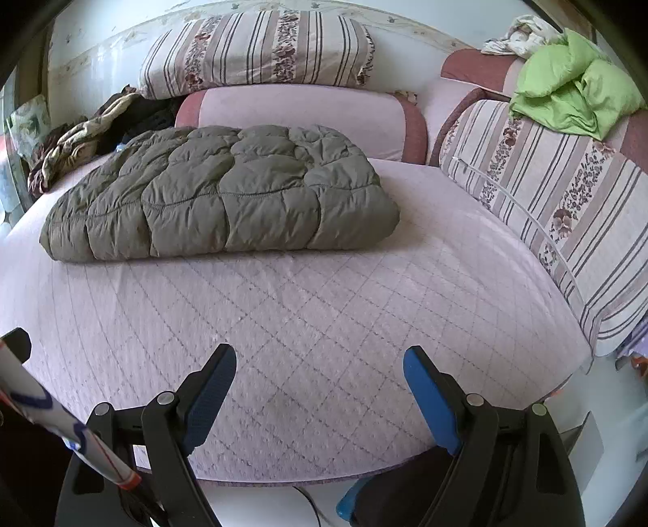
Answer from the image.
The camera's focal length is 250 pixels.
For this image, determine the depth of point (385, 318). Reply in plain English.
That's 0.264 m.
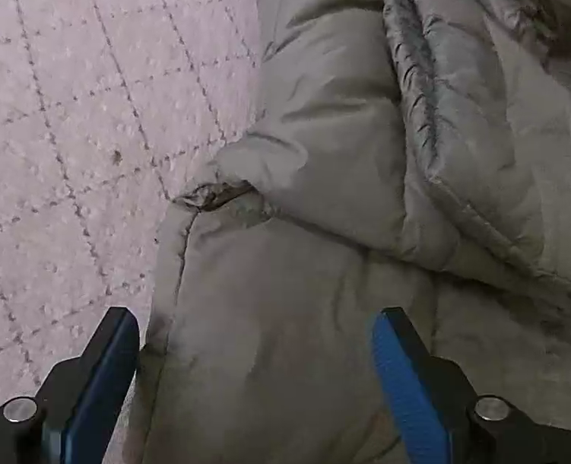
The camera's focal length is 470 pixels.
For this image, determine the depth of point (121, 261). Reply in plain English.
That's 0.158 m.
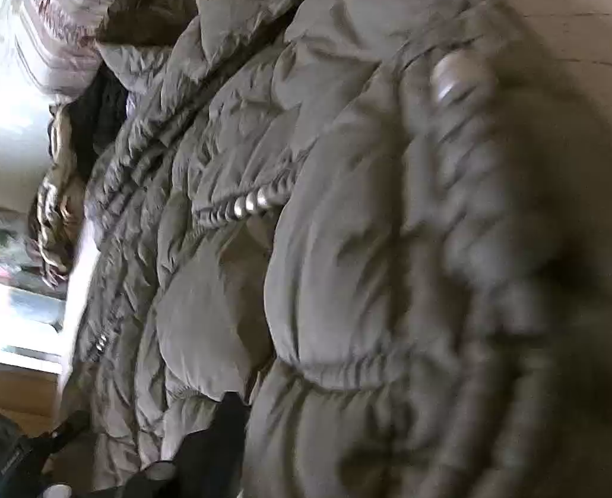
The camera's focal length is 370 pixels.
For this image, determine the depth of point (91, 41). Reply in plain English.
That's 0.623 m.
